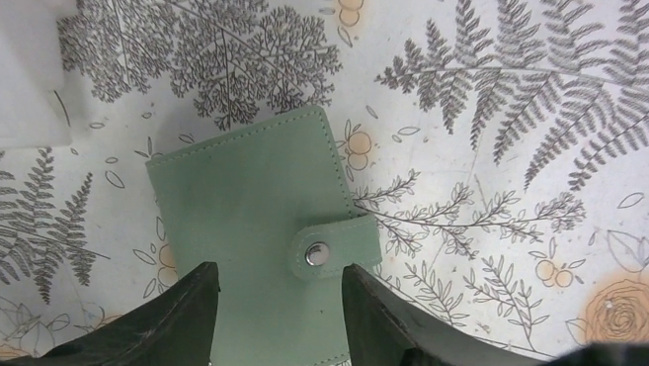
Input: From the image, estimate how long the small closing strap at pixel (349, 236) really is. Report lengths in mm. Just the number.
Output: 38
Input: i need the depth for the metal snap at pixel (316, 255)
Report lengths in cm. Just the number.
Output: 17.1
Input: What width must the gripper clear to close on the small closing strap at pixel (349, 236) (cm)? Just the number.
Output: 2.2
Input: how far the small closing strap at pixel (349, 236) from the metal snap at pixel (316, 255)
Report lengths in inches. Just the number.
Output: 0.6
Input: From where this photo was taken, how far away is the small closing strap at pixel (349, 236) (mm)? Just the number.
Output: 172
